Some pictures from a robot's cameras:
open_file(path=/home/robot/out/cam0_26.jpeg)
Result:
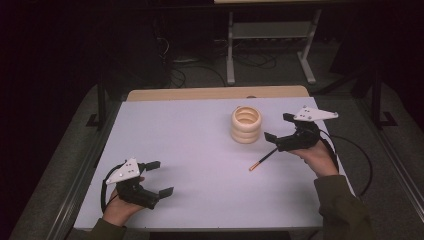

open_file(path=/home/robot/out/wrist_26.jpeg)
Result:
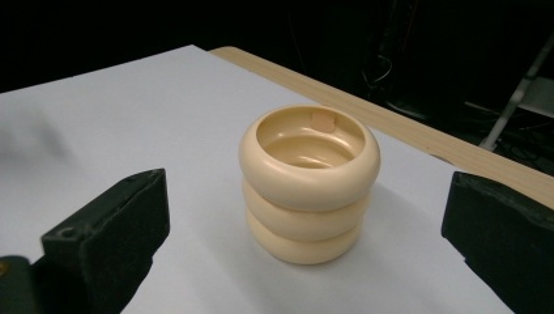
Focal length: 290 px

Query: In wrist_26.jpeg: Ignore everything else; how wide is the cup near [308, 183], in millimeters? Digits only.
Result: 93
